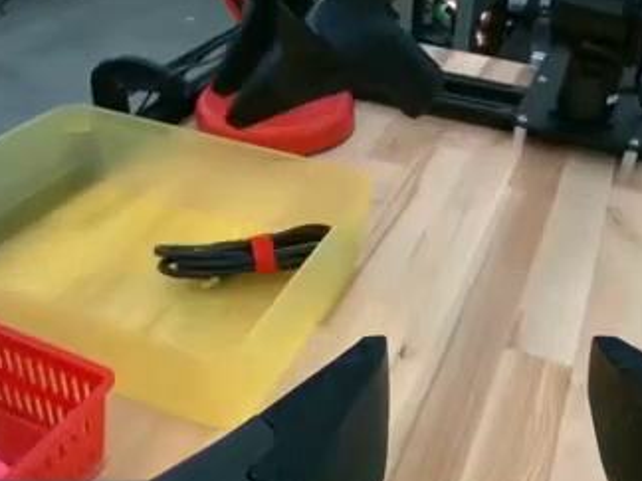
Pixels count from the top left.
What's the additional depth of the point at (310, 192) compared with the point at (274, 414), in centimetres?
The depth of the point at (310, 192) exceeds that of the point at (274, 414) by 38.5cm.
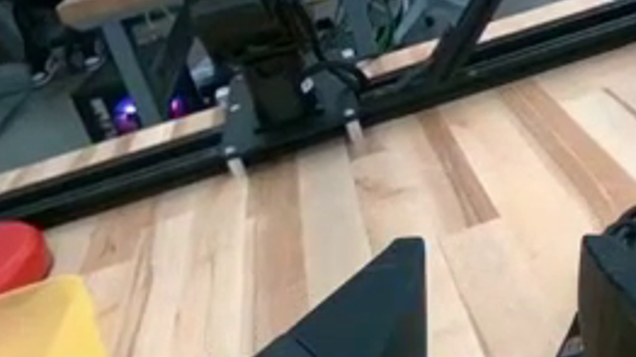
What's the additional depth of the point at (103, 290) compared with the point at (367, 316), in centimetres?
The depth of the point at (103, 290) exceeds that of the point at (367, 316) by 51.9cm.
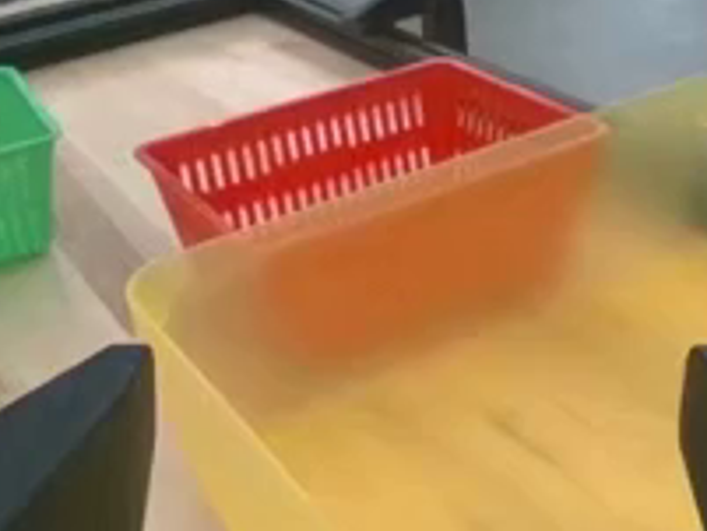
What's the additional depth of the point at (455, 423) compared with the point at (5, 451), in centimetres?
The depth of the point at (455, 423) exceeds that of the point at (5, 451) by 29.4cm.
